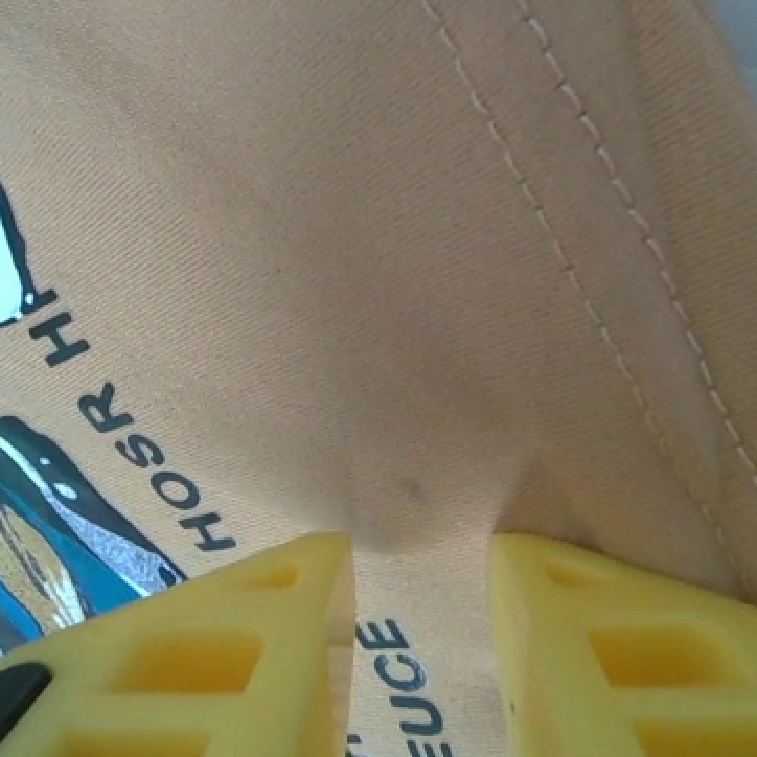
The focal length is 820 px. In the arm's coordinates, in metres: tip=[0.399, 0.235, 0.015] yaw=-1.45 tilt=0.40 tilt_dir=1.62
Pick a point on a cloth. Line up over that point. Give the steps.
Cloth: at (264, 155)
Where the gripper would land: (431, 560)
Offset right in the image: about -0.016 m
Offset up in the image: about 0.047 m
Image right, in the arm's axes = (cos(yaw), sin(yaw)) = (cos(-1.45), sin(-1.45)) = (0.121, -0.993)
Image up, in the arm's axes = (-sin(yaw), cos(yaw)) = (0.993, 0.121)
Move = offset right * image right + offset up * image up = -0.016 * (0.121, -0.993) + 0.047 * (0.993, 0.121) = (0.045, 0.022) m
New position = tip + move = (0.399, 0.235) + (0.045, 0.022) = (0.444, 0.257) m
Distance to move = sqrt(0.045^2 + 0.022^2) = 0.050 m
Lined up to begin with (within 0.02 m)? 0.050 >= 0.02, so no
